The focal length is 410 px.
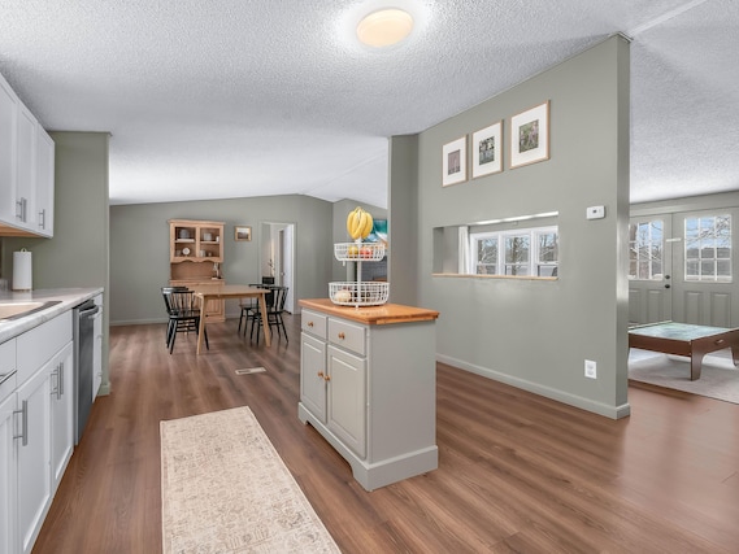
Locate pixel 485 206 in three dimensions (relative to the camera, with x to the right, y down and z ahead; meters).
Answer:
(1.06, -0.64, 3.69)

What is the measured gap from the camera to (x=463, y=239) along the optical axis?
194 inches

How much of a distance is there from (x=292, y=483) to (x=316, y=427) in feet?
1.84

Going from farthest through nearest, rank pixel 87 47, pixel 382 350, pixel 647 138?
pixel 647 138
pixel 87 47
pixel 382 350

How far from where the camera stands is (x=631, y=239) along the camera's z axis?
6782 millimetres

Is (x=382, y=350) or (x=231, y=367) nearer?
(x=382, y=350)

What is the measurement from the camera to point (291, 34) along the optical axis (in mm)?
2359

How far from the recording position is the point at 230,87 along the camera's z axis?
9.75 ft

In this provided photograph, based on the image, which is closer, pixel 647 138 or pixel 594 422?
pixel 594 422

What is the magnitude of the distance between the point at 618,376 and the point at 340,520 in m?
2.12

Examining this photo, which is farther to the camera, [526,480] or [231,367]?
[231,367]

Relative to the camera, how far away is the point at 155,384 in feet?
11.6

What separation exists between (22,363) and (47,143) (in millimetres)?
2466

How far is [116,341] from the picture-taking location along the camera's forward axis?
18.0ft

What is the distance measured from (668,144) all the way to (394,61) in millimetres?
3174

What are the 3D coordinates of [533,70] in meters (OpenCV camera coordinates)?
(1.25, -1.58, 3.08)

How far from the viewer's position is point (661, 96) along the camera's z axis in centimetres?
325

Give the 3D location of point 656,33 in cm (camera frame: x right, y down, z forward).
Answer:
(181, -154, 253)

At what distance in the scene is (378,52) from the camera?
269cm

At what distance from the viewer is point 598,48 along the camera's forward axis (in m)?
2.73

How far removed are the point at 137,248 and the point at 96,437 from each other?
5.62 m

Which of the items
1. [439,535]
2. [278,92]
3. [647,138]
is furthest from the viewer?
[647,138]

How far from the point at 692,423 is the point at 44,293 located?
14.4 feet
